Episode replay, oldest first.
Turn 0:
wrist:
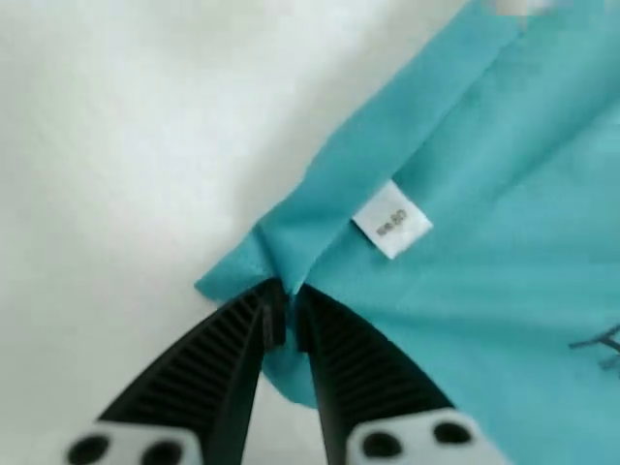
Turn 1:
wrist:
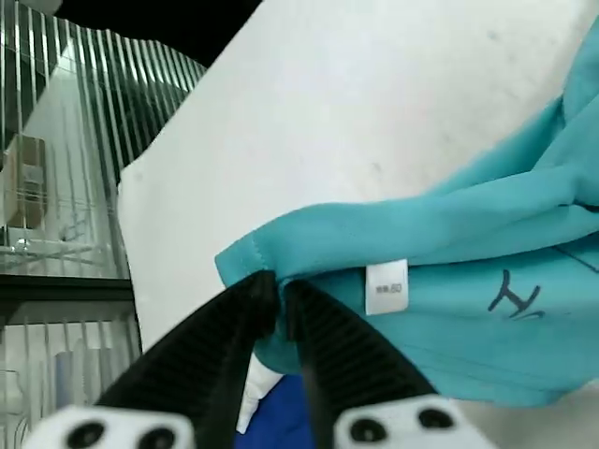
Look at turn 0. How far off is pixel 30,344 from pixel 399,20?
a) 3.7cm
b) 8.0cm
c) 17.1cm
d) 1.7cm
c
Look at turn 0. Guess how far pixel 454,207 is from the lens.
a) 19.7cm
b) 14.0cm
b
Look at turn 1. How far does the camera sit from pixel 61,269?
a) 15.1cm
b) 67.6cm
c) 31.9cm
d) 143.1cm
b
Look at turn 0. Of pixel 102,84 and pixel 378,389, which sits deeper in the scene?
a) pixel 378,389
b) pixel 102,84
b
